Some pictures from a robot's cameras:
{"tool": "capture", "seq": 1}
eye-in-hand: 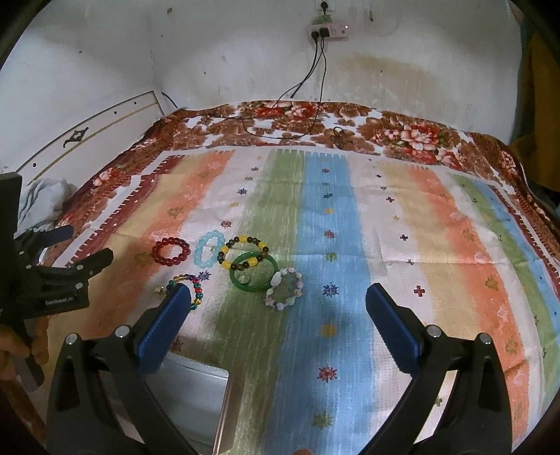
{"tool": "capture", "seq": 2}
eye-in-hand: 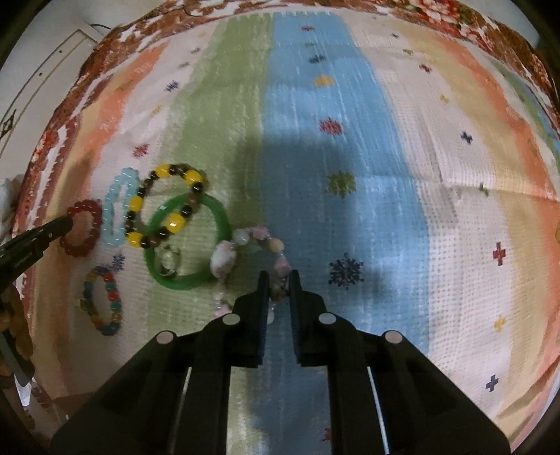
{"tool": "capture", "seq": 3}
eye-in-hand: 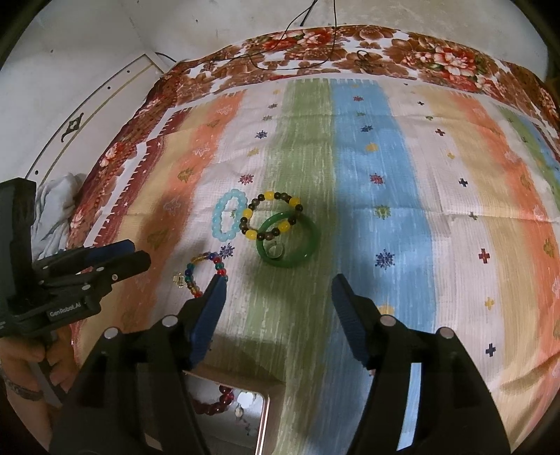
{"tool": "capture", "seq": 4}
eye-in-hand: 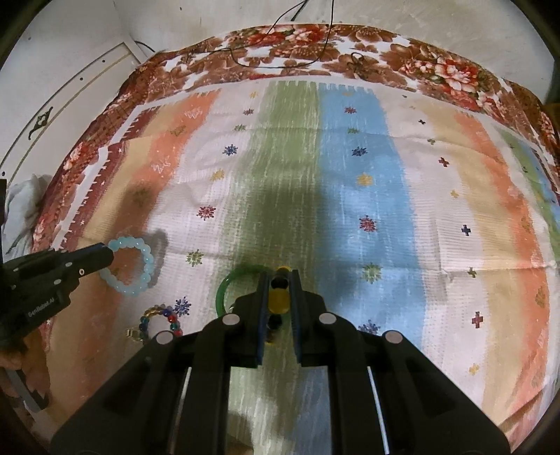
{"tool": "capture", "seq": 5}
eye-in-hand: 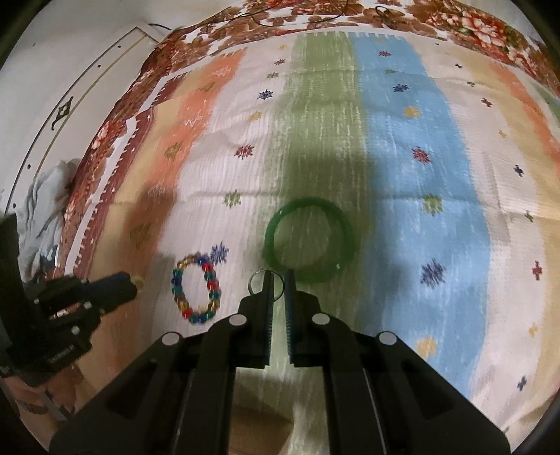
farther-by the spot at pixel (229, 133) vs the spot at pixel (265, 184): 0.05 m
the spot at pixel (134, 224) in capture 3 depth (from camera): 0.34 m
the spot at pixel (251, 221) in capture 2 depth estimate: 0.15 m
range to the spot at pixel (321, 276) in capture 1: 0.31 m
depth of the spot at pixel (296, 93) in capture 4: 0.37 m
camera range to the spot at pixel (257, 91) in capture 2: 0.19 m
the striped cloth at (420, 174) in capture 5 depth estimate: 0.17 m
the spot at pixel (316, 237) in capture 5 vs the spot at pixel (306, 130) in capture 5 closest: the spot at pixel (316, 237) in capture 5
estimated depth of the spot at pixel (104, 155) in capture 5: 0.40 m
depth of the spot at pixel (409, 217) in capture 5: 0.16 m
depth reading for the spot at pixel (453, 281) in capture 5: 0.13 m
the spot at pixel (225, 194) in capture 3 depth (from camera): 0.32 m
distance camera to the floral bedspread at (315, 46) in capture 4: 0.50 m
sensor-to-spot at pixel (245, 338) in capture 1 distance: 0.24 m
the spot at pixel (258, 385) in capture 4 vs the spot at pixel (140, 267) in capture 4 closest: the spot at pixel (258, 385) in capture 4
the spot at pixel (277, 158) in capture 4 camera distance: 0.29 m
